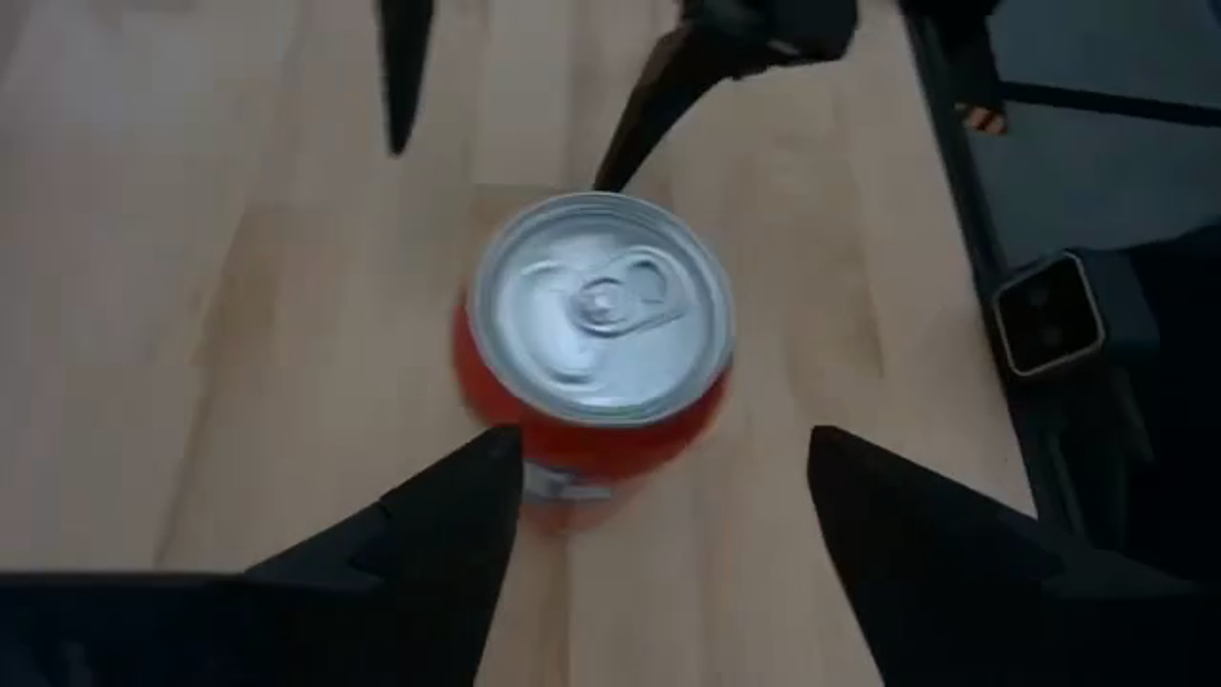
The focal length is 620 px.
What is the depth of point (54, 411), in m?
0.218
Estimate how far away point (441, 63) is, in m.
0.307
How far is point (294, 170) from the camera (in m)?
0.271
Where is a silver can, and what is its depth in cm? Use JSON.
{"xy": [600, 306], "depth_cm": 13.4}
